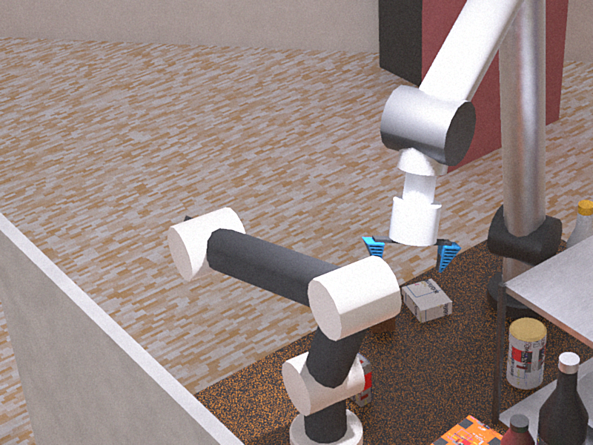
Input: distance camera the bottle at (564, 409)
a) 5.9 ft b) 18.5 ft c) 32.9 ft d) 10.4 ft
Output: a
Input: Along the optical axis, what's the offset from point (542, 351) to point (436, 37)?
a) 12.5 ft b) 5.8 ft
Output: b
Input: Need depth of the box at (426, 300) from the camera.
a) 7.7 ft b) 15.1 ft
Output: a
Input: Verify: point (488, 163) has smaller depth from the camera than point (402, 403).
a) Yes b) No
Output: b
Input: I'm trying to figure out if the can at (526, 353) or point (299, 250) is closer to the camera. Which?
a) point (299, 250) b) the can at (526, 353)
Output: b
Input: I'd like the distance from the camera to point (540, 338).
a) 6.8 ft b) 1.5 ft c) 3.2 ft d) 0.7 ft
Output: a
